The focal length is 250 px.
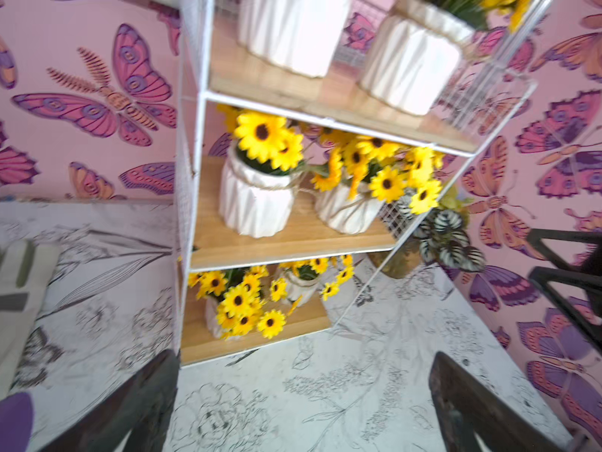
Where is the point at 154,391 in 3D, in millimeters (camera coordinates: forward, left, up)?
(79, 45, -47)

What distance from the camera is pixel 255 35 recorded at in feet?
0.668

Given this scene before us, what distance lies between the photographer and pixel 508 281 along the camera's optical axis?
0.683 meters

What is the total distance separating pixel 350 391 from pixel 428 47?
49.6 cm

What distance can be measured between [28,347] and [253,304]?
12.56 inches

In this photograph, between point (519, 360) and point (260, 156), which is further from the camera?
point (519, 360)

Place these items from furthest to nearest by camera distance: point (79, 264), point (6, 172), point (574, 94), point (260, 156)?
point (574, 94) > point (6, 172) > point (79, 264) > point (260, 156)

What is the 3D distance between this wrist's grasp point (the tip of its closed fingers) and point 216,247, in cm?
20.0

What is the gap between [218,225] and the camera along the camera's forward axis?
0.292 metres

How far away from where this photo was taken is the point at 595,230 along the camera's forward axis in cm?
53.7

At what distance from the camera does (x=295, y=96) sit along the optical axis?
17.2cm

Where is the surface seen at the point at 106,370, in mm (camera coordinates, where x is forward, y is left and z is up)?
(374, 281, -196)

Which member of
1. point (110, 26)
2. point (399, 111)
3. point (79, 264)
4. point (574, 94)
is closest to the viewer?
point (399, 111)

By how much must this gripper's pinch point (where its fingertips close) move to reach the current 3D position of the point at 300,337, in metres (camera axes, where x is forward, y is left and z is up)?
(0.406, 0.003, -0.156)

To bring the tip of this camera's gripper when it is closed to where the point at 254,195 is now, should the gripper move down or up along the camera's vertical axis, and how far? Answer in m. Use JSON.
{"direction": "up", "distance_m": 0.078}

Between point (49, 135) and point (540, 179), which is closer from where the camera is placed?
point (49, 135)

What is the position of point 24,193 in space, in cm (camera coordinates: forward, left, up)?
(52.7, 56.9, 6.2)

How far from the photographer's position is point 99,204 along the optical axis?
55.5cm

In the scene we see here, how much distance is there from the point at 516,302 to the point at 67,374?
95.2cm

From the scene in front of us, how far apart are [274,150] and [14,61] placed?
517 mm

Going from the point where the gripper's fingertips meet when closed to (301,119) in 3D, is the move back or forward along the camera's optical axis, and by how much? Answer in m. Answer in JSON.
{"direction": "forward", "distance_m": 0.083}

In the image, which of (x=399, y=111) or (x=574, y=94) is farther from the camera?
(x=574, y=94)

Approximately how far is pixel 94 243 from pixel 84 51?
1.028 feet

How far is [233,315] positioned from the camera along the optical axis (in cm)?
33.3

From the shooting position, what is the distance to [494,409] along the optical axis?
68mm

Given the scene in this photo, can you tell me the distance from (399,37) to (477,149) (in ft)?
0.454

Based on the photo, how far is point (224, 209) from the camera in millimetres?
291
